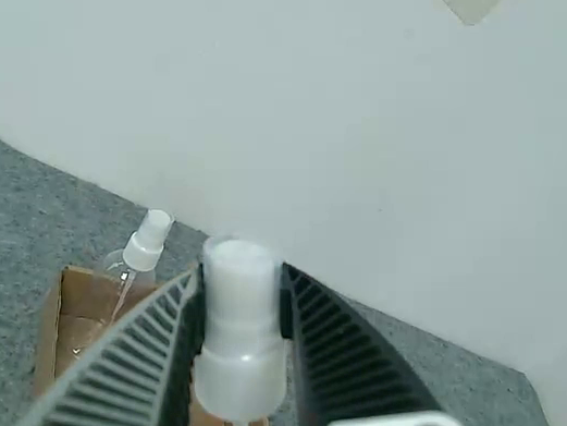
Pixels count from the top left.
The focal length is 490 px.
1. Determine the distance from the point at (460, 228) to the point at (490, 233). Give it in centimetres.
roughly 4 cm
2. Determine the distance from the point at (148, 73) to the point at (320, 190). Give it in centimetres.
roughly 25 cm
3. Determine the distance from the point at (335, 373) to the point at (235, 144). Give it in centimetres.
roughly 51 cm
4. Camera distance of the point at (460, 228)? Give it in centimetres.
roughly 65 cm
